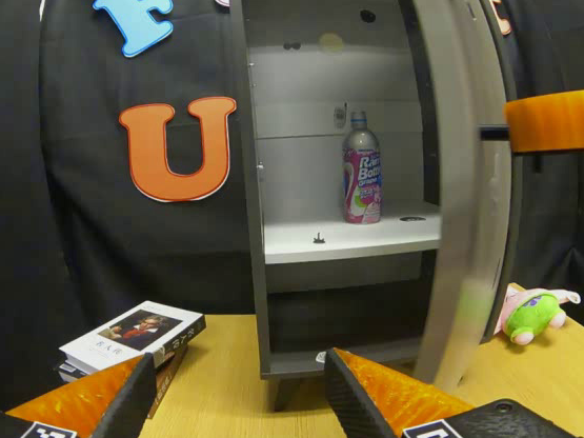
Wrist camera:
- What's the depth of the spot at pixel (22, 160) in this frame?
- about 64.0 cm
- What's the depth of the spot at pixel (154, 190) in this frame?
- about 79.5 cm
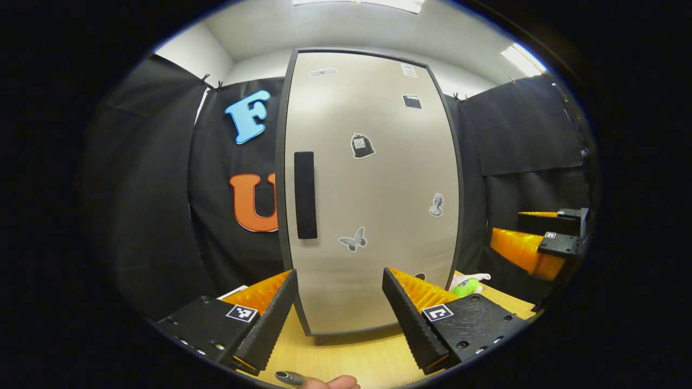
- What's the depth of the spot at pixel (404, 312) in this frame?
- about 8.3 cm
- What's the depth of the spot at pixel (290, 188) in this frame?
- about 25.8 cm
